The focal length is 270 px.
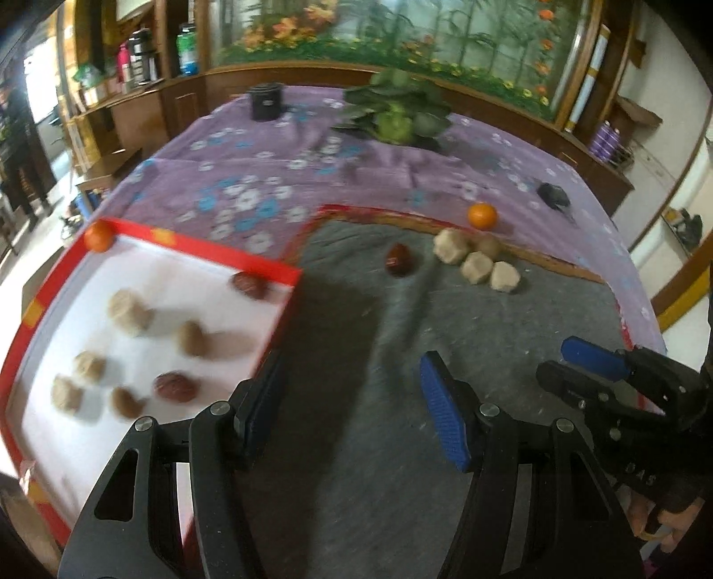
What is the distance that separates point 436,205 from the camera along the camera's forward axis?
27.8cm

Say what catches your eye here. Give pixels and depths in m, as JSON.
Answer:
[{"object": "dark red fruit", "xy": [398, 261], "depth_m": 0.207}, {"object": "purple floral cloth", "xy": [268, 187], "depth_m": 0.274}, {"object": "red-rimmed white tray", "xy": [268, 264], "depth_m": 0.176}, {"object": "orange", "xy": [482, 217], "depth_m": 0.254}, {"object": "black canister", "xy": [266, 101], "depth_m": 0.364}, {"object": "potted plant", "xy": [396, 111], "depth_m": 0.317}]

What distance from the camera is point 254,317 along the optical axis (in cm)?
17.7

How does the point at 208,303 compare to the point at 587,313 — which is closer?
the point at 208,303

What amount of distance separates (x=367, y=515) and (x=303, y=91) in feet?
2.317

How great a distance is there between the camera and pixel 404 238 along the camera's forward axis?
23.7 centimetres

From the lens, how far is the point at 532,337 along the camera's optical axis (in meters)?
0.197

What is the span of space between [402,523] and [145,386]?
0.181m

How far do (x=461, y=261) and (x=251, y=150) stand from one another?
0.306m

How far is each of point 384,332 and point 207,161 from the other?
1.054 ft

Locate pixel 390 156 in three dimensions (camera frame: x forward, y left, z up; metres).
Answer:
(0.333, -0.050, 0.180)

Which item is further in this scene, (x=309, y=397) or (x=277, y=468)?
(x=309, y=397)

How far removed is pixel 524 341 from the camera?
0.637ft

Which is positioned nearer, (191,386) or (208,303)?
(191,386)

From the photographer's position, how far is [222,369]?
0.153 m

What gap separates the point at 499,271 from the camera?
214 mm

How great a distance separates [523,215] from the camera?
0.286 m

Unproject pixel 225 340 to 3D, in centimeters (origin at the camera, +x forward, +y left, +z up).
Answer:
(16.4, 8.4, -3.3)
